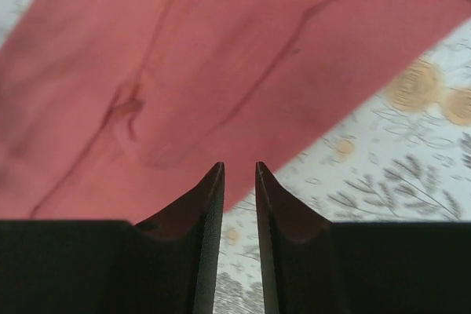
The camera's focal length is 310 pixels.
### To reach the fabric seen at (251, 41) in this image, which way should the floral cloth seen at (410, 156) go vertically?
up

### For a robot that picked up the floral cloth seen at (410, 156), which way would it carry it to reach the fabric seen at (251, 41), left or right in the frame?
left

